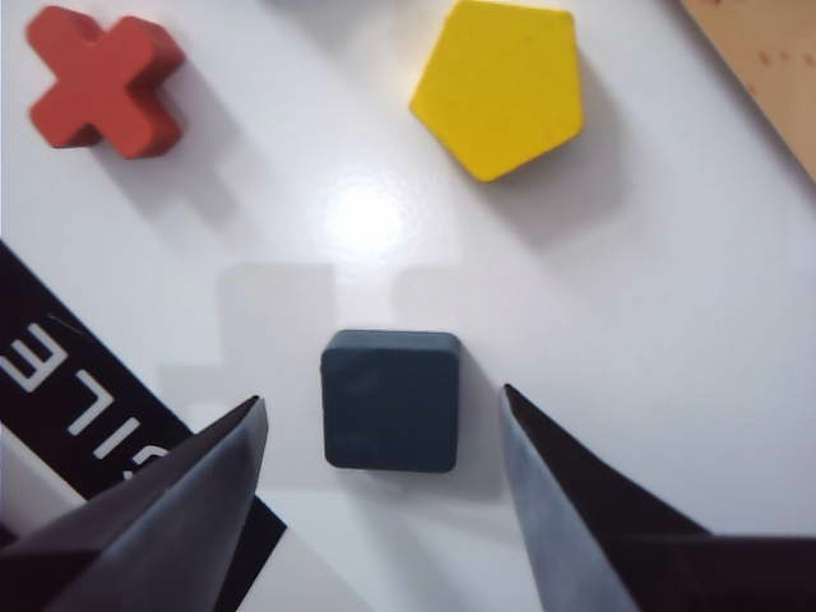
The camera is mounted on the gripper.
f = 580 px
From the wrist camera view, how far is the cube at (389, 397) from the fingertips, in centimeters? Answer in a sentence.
Distance from the claw tips to the cube at (389, 397) is estimated at 0.4 cm.
